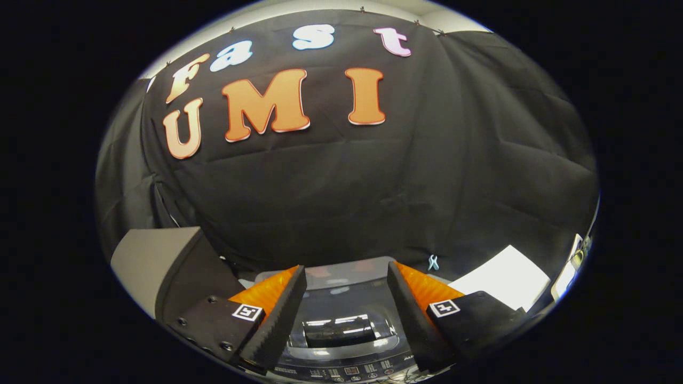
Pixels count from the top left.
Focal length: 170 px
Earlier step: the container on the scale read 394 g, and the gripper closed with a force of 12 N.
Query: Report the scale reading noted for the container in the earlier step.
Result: The scale reading for the container was 394 g.
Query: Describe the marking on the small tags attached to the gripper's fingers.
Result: Black-and-white square marker pattern
Query: What is the distance between the camera and the small pale blue clip at (433, 262)?
Result: 0.993 metres
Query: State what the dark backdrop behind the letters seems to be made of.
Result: It seems to be made of black fabric.
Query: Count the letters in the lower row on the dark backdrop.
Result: Three letters
